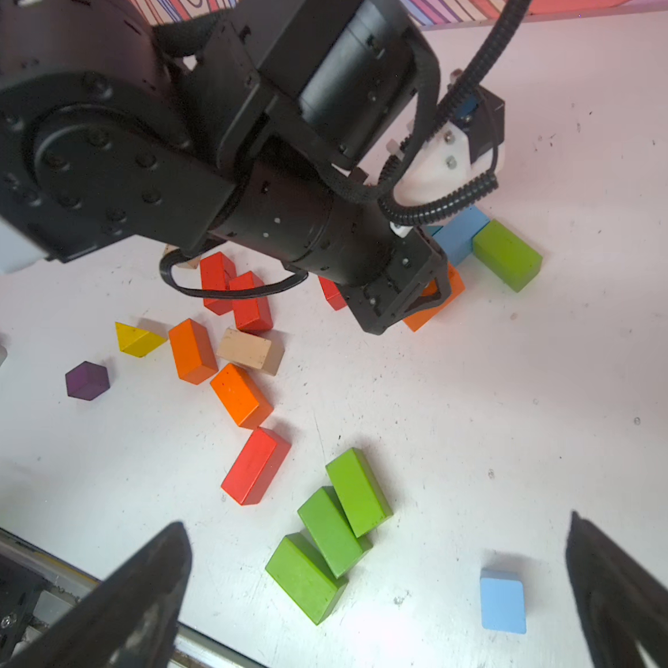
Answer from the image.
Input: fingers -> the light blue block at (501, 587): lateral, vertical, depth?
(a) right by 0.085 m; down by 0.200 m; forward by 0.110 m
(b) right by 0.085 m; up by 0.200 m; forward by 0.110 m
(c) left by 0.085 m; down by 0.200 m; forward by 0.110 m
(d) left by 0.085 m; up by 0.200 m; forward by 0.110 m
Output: a
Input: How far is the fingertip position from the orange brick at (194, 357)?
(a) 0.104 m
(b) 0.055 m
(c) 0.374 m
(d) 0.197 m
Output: c
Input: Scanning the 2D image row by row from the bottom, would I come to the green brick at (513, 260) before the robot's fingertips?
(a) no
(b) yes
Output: a
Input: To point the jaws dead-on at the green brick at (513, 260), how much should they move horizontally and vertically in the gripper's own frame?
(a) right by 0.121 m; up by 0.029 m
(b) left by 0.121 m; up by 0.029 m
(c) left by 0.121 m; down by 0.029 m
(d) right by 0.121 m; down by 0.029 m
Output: d
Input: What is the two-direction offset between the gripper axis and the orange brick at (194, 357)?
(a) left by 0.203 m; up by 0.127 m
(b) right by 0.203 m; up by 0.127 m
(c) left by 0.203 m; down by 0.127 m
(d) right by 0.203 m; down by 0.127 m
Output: c
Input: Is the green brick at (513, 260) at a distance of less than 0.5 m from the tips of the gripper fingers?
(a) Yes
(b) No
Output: a
